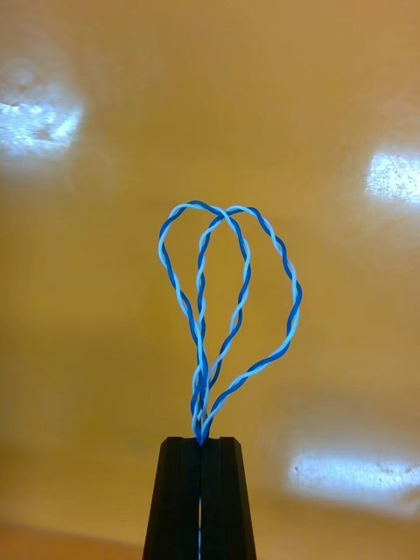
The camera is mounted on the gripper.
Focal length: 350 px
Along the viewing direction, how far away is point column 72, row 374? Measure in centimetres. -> 15.6 centimetres
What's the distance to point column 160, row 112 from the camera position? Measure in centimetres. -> 12.7 centimetres
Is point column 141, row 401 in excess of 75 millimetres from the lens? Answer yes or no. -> yes
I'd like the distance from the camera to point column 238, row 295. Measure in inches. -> 5.6 inches
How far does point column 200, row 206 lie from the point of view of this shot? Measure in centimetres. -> 13.5 centimetres
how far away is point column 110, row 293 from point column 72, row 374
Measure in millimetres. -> 44 millimetres
